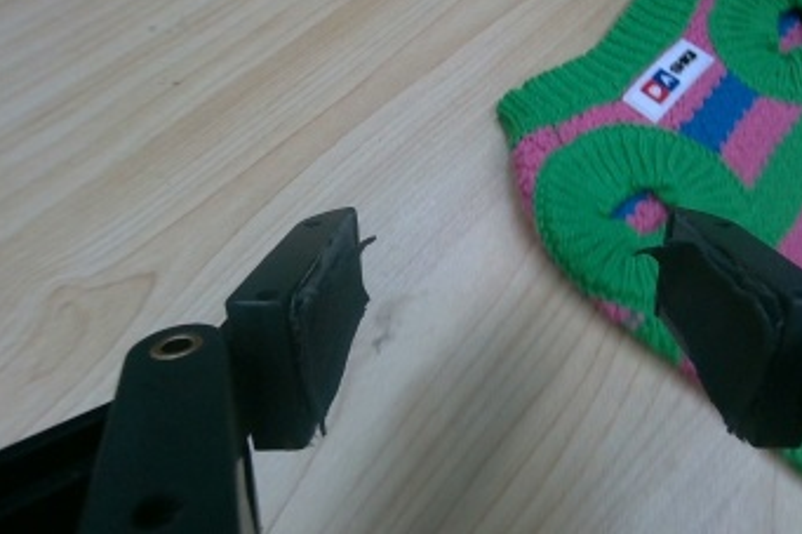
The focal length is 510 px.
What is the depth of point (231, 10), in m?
0.194
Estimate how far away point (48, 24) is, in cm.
18.6
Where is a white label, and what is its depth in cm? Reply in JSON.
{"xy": [671, 76], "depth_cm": 17.6}
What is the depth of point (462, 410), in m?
0.133
